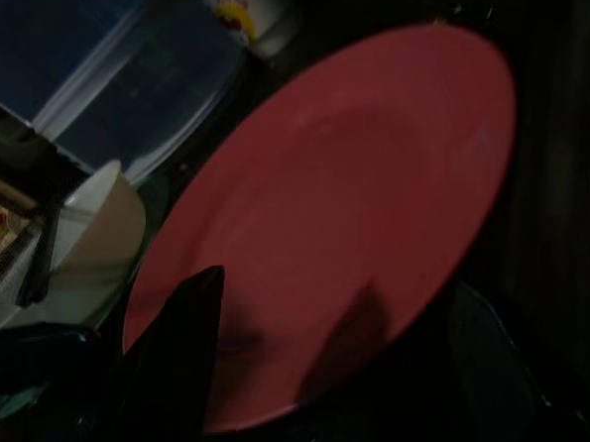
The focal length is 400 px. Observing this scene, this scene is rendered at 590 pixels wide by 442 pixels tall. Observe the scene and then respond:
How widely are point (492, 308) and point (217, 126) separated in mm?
355

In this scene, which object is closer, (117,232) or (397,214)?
(397,214)

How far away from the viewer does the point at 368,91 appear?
205 millimetres

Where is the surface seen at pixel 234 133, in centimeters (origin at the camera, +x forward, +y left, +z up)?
(27.5, 4.2, 6.1)

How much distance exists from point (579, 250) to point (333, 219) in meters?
0.09

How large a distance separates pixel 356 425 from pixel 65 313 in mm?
220

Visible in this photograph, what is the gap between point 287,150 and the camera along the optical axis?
0.24 metres

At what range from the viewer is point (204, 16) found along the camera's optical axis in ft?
1.31

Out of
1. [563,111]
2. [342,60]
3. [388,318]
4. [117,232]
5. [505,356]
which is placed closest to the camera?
[505,356]

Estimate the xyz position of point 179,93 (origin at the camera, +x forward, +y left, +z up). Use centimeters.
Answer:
(39.6, 11.5, 12.7)

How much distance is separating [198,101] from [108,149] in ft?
0.37

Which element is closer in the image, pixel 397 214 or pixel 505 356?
pixel 505 356

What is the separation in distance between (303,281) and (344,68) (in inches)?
5.01

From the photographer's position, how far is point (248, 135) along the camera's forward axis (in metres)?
0.27

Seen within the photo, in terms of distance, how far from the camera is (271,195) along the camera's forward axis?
229 mm

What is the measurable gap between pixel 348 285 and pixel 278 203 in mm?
86

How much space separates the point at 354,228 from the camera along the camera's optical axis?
165 mm

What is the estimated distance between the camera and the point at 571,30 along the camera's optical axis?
0.621ft

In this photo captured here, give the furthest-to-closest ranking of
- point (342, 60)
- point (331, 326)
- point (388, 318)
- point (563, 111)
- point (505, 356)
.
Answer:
point (342, 60) → point (563, 111) → point (331, 326) → point (388, 318) → point (505, 356)

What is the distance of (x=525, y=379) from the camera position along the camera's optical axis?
68 millimetres

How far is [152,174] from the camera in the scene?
1.199ft

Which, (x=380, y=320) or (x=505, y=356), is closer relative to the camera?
(x=505, y=356)

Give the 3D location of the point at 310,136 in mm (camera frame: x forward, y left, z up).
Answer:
(232, -9, 50)
